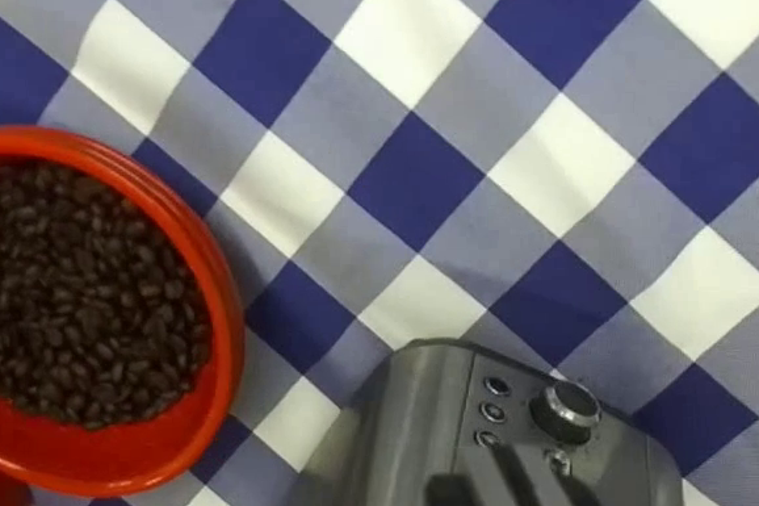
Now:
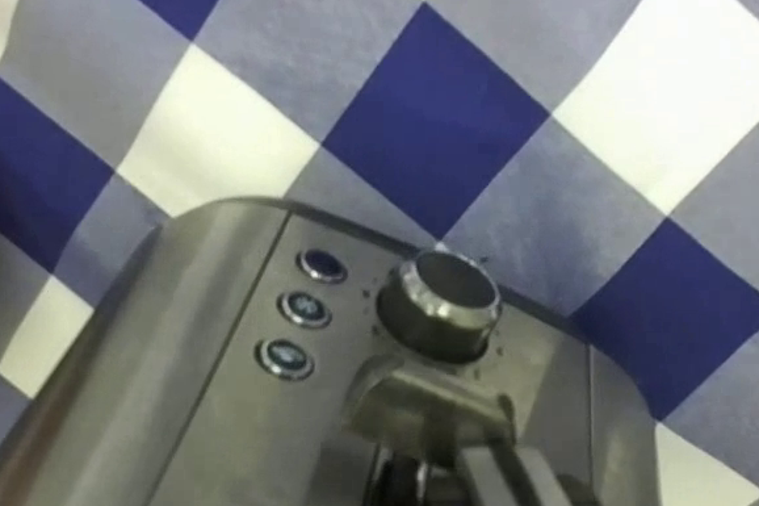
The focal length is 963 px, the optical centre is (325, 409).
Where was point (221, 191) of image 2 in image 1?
[423, 334]
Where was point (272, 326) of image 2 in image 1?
[479, 422]
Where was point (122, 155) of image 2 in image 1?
[362, 310]
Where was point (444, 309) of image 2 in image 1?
[569, 415]
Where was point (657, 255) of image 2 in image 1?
[686, 384]
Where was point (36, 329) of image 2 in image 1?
[287, 408]
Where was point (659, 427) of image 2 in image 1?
[684, 482]
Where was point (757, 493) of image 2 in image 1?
out of view
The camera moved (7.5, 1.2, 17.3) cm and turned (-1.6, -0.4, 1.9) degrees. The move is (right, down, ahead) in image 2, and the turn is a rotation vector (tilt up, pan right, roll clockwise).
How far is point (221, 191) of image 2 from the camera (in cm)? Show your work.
Match in image 1: (423, 334)
Lens distortion: small
Corrected for the turn = (423, 334) rotated by (1.6, 0.4, -1.9) degrees = (427, 303)
Disparity in x = 427 - 221 = 206 px
Pixels from centre = 427 - 325 = 102 px
Depth = (focal length * move right - pixels from centre * move ahead) / disparity = (963 * 7.5 - 102 * 17.3) / 206 = (7222.5 - 1764.6) / 206 = 5457.9 / 206 = 26.5 cm
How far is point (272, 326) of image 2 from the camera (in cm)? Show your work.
Match in image 1: (479, 422)
Lens distortion: small
Corrected for the turn = (479, 422) rotated by (1.6, 0.4, -1.9) degrees = (486, 390)
Disparity in x = 486 - 272 = 214 px
Pixels from centre = 486 - 325 = 161 px
Depth = (focal length * move right - pixels from centre * move ahead) / disparity = (963 * 7.5 - 161 * 17.3) / 214 = (7222.5 - 2785.3) / 214 = 4437.2 / 214 = 20.7 cm
